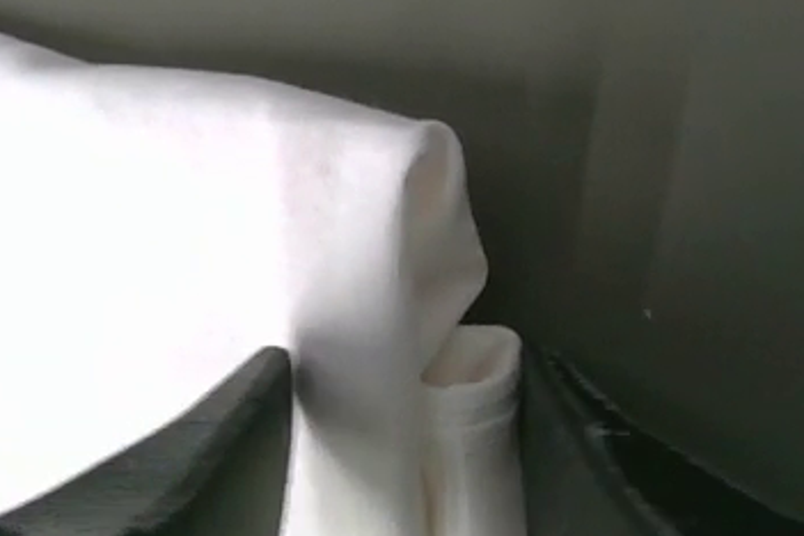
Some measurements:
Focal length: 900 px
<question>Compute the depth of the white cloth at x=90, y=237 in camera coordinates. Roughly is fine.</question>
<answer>20 centimeters</answer>
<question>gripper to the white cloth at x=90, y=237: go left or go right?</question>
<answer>Left</answer>
